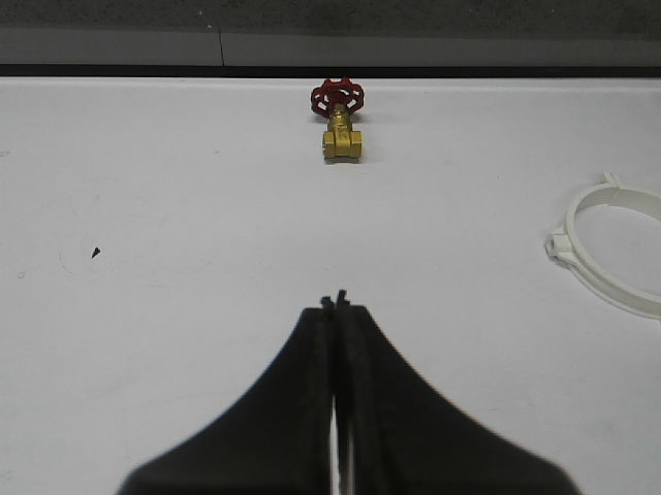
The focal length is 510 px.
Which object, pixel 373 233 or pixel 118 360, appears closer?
pixel 118 360

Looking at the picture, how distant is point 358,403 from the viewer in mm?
80

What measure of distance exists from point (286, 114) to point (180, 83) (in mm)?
122

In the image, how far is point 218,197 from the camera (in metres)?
0.430

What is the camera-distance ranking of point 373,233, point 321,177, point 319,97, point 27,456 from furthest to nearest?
point 319,97 → point 321,177 → point 373,233 → point 27,456

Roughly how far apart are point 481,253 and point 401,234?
0.065 metres

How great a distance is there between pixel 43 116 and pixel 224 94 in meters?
0.170

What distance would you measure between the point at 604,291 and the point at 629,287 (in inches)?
0.65

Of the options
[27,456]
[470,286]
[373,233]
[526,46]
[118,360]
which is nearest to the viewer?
[27,456]

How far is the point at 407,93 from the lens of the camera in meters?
0.539

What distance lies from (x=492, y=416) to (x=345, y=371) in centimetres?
25.9

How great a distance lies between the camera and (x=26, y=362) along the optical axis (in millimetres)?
329

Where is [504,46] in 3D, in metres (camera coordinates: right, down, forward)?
(0.182, -0.187, 0.537)

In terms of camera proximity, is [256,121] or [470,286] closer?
[470,286]

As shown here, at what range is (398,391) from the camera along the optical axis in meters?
0.082

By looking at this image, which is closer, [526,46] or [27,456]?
[27,456]

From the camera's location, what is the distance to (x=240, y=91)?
52.7cm

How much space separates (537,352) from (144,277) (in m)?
0.285

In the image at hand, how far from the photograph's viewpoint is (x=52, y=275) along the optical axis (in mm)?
372

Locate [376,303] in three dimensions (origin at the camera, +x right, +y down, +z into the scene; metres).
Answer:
(0.033, 0.058, 0.371)

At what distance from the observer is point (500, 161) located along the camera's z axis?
0.477 meters

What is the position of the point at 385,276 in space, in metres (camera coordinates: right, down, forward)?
(0.042, 0.040, 0.387)

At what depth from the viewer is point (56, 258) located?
38.2 cm
